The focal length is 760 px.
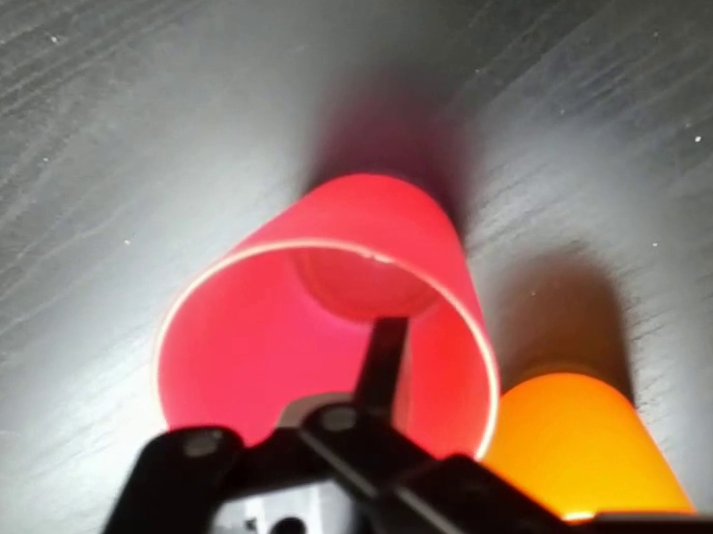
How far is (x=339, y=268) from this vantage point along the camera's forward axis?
0.25 m

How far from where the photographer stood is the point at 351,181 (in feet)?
0.75

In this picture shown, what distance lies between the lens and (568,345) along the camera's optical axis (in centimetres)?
25.4

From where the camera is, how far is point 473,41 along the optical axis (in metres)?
0.22

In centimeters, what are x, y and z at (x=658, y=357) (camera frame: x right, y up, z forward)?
(10.4, -3.1, 25.1)

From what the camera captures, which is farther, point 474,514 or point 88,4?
point 88,4

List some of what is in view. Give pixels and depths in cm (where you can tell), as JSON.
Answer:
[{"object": "pink cup", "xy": [246, 334]}, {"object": "orange cup", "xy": [585, 444], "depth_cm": 21.5}]

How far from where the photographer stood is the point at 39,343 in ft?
0.93

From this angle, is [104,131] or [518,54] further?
[104,131]

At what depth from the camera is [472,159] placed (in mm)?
235

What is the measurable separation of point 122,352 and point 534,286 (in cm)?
14.4

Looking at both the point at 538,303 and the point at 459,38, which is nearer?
the point at 459,38

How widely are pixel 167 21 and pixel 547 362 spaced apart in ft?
0.53

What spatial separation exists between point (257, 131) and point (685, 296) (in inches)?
5.84

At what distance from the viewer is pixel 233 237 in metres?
0.26

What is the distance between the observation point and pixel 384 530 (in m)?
0.10

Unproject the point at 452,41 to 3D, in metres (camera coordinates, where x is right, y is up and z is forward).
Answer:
(0.028, 0.066, 0.222)

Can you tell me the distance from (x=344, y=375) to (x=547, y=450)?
0.07 m
